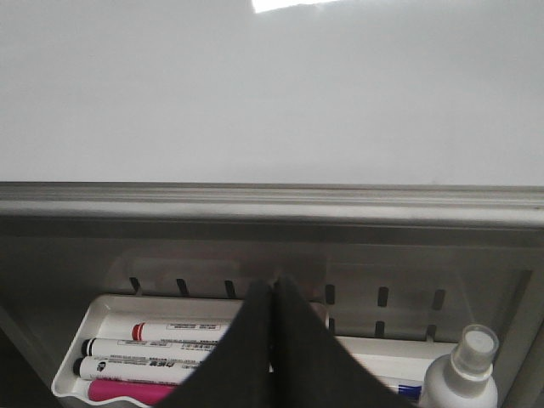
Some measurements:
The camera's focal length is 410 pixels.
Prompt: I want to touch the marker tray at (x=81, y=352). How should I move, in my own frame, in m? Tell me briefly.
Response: It needs 0.148 m to the left, 0.156 m down and 0.164 m forward.

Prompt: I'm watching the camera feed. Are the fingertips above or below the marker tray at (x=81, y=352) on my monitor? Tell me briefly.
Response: The fingertips appear above the marker tray at (x=81, y=352) in the camera image.

